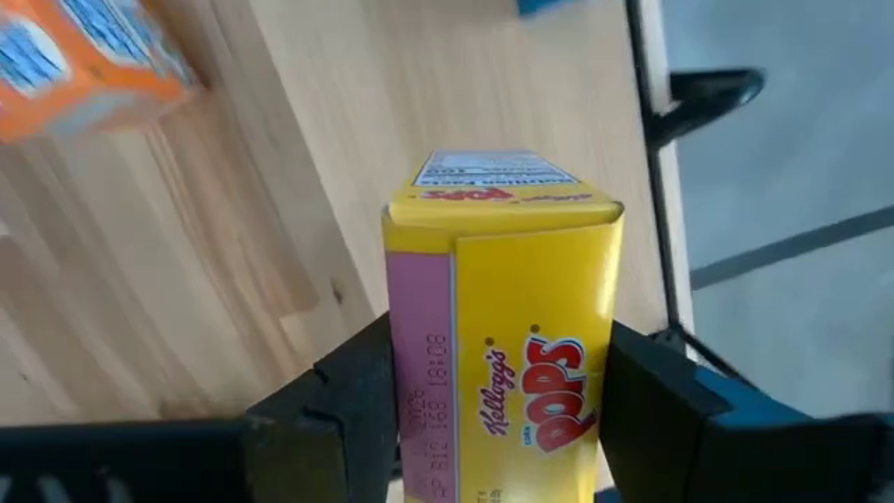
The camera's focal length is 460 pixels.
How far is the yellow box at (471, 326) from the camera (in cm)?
8.9
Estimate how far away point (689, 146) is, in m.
1.23
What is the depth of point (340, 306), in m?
0.34
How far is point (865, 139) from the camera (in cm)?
130.2
